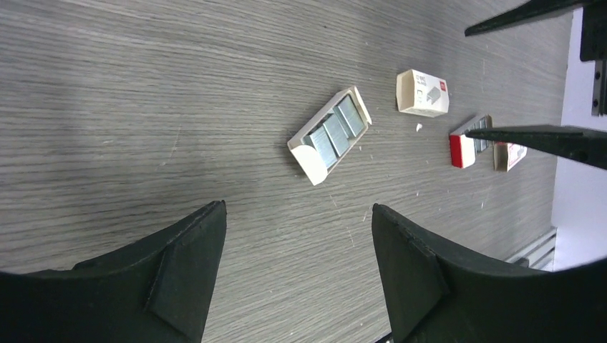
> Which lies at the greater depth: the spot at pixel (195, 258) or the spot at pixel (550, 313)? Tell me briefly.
Farther: the spot at pixel (195, 258)
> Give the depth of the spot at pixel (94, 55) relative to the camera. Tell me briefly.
Somewhere near 0.13 m.
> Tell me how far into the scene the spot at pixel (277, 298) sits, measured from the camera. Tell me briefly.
Looks like 0.20 m.
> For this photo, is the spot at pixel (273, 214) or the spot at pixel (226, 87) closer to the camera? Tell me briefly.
The spot at pixel (226, 87) is closer to the camera.
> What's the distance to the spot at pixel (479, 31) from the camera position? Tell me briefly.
Around 0.23 m.
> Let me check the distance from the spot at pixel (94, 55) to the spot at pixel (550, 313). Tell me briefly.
I'd say 0.16 m.
